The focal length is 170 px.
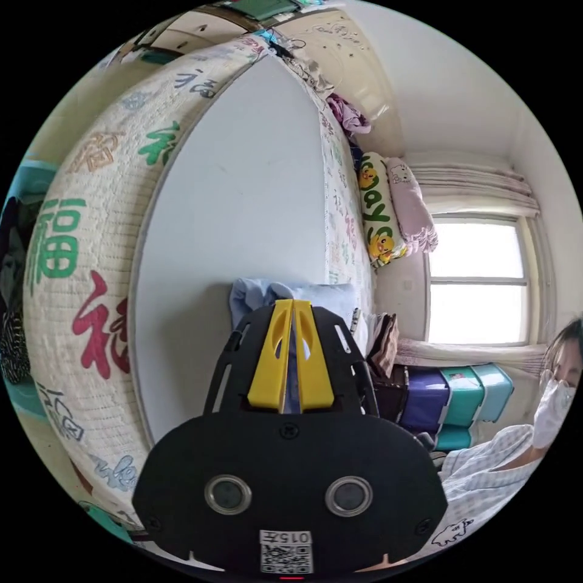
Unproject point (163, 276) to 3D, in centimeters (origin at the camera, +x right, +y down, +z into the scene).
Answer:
(-13.6, -2.1, 14.4)

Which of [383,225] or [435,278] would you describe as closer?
[383,225]

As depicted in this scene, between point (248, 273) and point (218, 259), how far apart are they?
52 mm

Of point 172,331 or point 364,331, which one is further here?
point 364,331

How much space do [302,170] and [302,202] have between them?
115 millimetres

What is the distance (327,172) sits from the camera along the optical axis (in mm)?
579

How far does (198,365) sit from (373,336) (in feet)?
3.417

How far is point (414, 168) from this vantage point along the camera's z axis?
48.22 inches

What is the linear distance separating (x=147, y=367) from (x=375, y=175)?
61.32 inches

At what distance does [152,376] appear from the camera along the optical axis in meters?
0.125

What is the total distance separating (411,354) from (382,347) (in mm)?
599

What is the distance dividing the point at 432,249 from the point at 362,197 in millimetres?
713

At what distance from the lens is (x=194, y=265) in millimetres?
174

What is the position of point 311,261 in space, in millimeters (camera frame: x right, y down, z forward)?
(39, -84, 400)

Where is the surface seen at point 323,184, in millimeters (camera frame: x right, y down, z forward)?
(99, -390, 513)

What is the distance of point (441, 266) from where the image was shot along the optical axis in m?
1.419

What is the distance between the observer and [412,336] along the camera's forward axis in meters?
1.357

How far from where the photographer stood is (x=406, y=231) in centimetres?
96.1

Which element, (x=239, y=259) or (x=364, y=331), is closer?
(x=239, y=259)

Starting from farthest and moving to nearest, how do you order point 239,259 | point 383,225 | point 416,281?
point 416,281 → point 383,225 → point 239,259

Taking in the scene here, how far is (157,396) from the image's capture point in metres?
0.125

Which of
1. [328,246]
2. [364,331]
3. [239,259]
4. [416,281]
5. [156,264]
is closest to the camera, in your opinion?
[156,264]

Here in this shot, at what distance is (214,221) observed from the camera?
19.4cm
